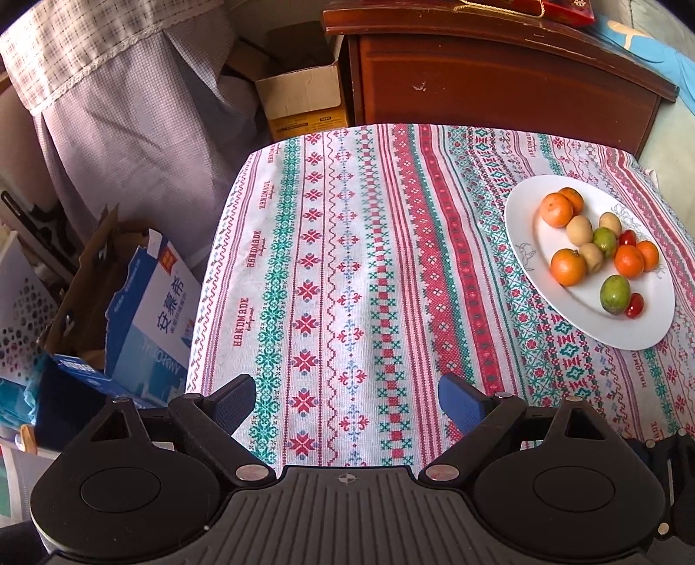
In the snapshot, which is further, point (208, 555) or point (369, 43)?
point (369, 43)

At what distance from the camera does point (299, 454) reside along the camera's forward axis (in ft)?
0.589

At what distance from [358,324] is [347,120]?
1.265 ft

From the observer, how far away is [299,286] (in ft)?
0.819

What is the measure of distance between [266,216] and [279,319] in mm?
113

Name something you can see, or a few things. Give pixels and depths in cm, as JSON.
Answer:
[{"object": "blue carton", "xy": [142, 312], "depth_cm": 38.3}, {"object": "dark wooden cabinet", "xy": [500, 87], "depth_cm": 28.4}, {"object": "white plate", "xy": [577, 312], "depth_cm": 20.4}, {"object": "patterned tablecloth", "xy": [348, 260], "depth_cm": 25.9}, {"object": "draped grey cloth", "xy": [121, 108], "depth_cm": 29.7}]

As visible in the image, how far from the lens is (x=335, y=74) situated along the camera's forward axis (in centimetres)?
38.9

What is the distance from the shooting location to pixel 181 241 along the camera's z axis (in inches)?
19.64

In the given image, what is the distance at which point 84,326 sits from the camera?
13.70 inches

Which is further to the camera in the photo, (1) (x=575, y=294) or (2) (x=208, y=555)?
(1) (x=575, y=294)

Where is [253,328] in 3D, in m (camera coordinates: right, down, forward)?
(-0.071, 0.021, 0.232)

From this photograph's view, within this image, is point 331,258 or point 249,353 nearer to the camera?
point 249,353

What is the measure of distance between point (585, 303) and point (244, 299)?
0.910 ft

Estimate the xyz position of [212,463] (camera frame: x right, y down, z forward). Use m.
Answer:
(-0.032, 0.038, 0.064)

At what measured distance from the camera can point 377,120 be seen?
13.36 inches

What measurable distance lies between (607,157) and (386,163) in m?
0.331

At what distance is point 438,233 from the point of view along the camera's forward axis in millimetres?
265

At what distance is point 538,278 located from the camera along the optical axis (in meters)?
0.220
